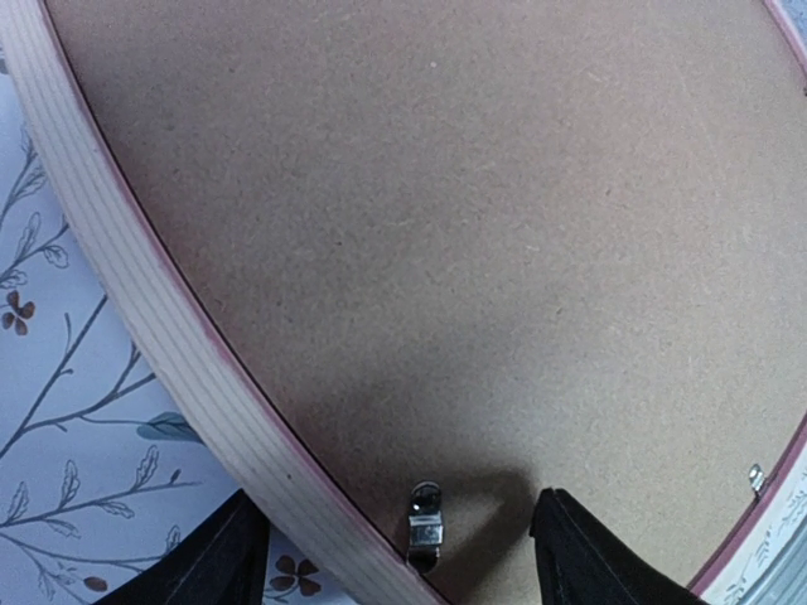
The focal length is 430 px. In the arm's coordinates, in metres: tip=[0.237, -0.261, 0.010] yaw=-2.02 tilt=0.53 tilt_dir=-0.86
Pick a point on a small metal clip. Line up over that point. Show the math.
Small metal clip: at (426, 497)
Going straight down, the gripper lands at: (401, 513)
Offset right in the image: about 0.006 m
Offset up in the image: about 0.004 m
Image right, in the arm's axes = (cos(yaw), sin(yaw)) = (cos(-2.02), sin(-2.02)) = (-0.434, -0.901)
Image up, in the arm's axes = (-sin(yaw), cos(yaw)) = (0.901, -0.434)
Move = offset right * image right + offset up * image up = 0.006 * (-0.434, -0.901) + 0.004 * (0.901, -0.434) = (0.001, -0.007) m
Goal = tip + move = (0.237, -0.261) + (0.001, -0.007) = (0.238, -0.268) m
Distance to move = sqrt(0.001^2 + (-0.007)^2) = 0.007 m
Lined up to begin with (within 0.02 m)? 0.007 < 0.02, so yes
